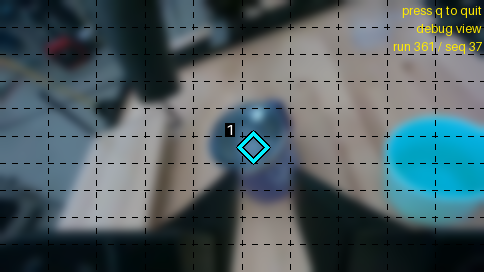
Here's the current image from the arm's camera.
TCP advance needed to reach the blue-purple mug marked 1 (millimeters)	172
